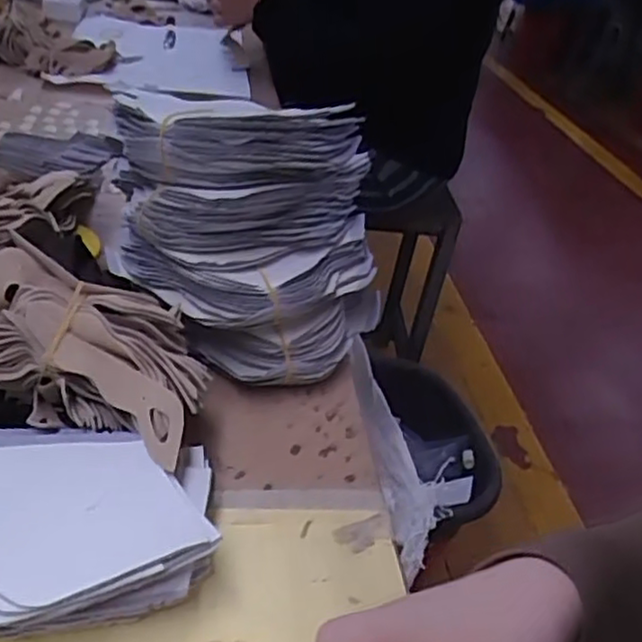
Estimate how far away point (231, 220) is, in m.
0.399
